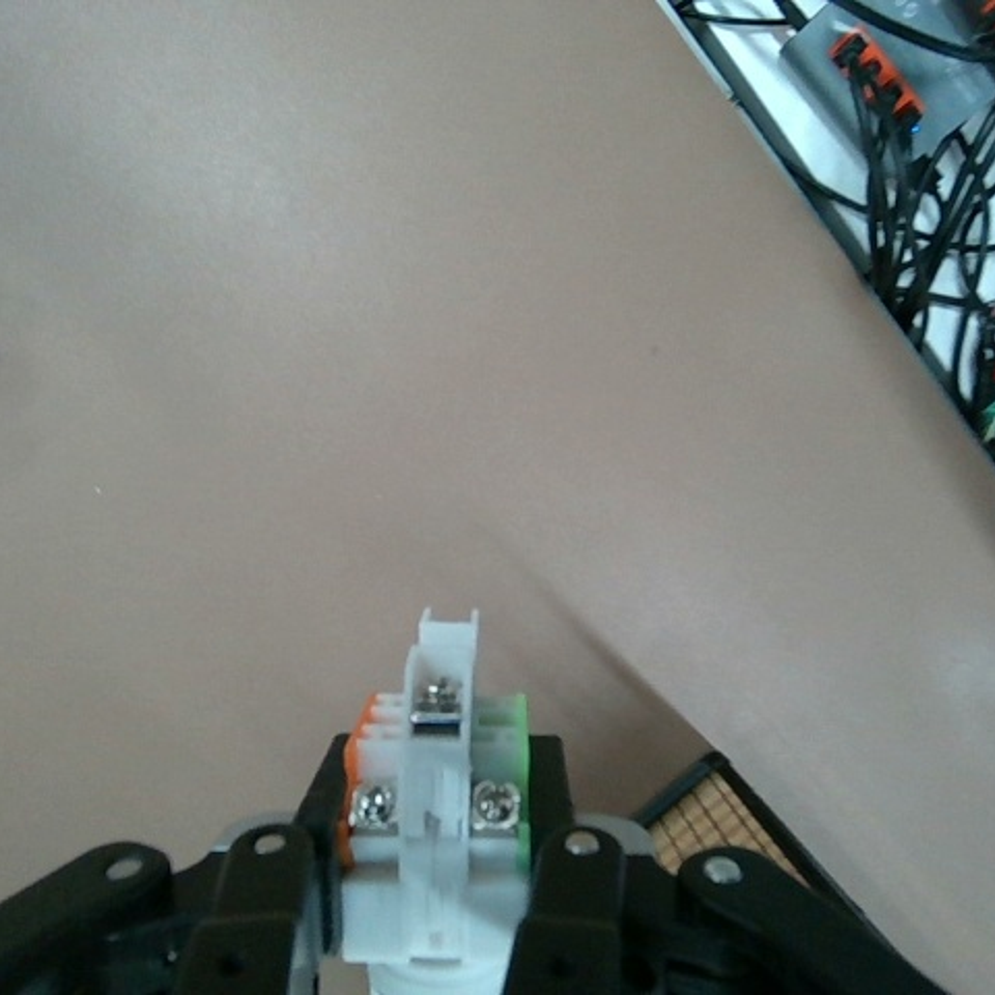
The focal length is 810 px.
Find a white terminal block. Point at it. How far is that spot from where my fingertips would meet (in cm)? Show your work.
Where the fingertips would meet: at (445, 810), depth ≈ 16.4 cm
White terminal block: at (436, 882), depth ≈ 12.7 cm
Ahead = object depth − fingertip depth = 12.7 − 16.4 = -3.7 cm
Right of the fingertips ≈ 0.1 cm
Down from the fingertips ≈ -0.2 cm
Straight-line distance = √(ahead² + right² + down²) = √((-3.7)² + 0.1² + (-0.2)²) = 3.7 cm
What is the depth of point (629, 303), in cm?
44.5
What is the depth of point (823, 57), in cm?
41.9
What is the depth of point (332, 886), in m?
0.12
